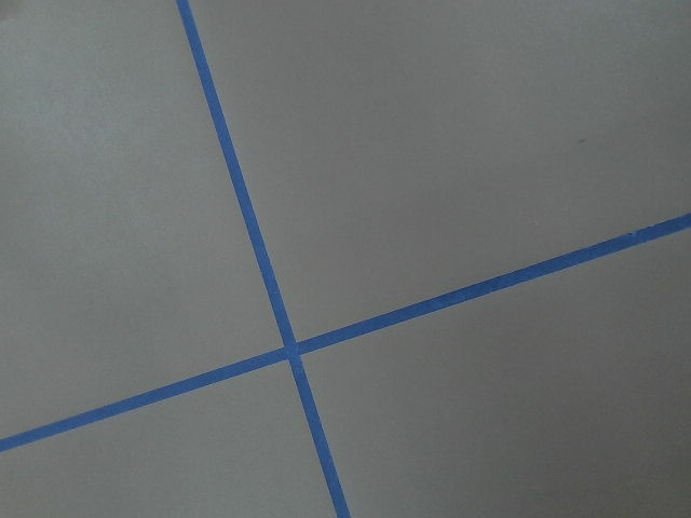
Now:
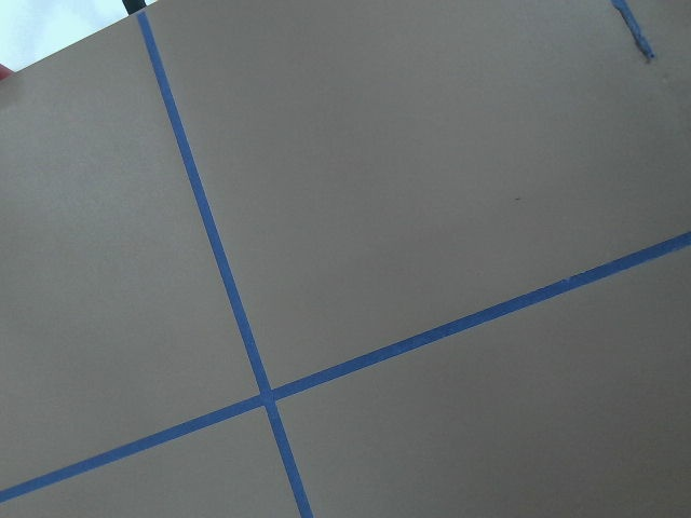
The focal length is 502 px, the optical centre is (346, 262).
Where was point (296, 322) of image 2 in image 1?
[325, 269]
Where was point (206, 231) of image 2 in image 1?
[227, 166]
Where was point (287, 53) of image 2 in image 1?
out of view
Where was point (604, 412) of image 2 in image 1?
[666, 380]
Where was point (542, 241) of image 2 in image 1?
[608, 188]
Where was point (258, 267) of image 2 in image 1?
[285, 207]
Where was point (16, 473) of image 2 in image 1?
[16, 422]
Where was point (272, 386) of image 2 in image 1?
[297, 339]
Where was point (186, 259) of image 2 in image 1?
[204, 196]
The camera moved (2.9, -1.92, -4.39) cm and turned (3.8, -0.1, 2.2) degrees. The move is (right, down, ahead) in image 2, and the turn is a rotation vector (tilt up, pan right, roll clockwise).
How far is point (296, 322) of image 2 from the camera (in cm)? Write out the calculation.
Match in image 1: (325, 269)
Lens distortion: small
Corrected for the turn = (325, 269) rotated by (-3.8, 0.1, -2.2) degrees = (327, 303)
Shift in x = 327 - 296 = 31 px
Pixels from centre = 327 - 346 = -19 px
Depth = (focal length * move right - pixels from centre * move ahead) / shift = (502 * 2.9 - (-19) * (-4.39)) / 31 = (1455.8 - 83.41) / 31 = 1372.39 / 31 = 44.3 cm
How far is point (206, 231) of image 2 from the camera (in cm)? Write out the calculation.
Match in image 1: (227, 166)
Lens distortion: small
Corrected for the turn = (227, 166) rotated by (-3.8, 0.1, -2.2) degrees = (226, 205)
Shift in y = 205 - 231 = -26 px
Pixels from centre = 205 - 262 = -57 px
Depth = (focal length * move down - pixels from centre * move ahead) / shift = (502 * (-1.92) - (-57) * (-4.39)) / (-26) = (-963.84 - 250.23) / (-26) = -1214.07 / (-26) = 46.7 cm
